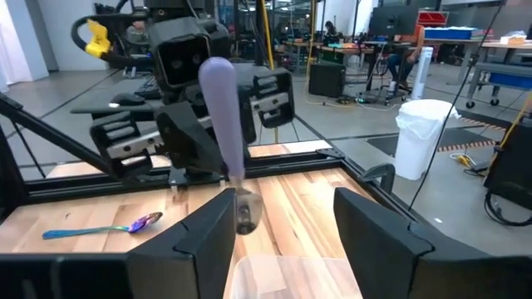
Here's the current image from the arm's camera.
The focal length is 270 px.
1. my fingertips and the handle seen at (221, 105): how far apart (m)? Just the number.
0.065
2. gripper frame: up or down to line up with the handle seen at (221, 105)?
up
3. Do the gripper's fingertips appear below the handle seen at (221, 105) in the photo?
yes
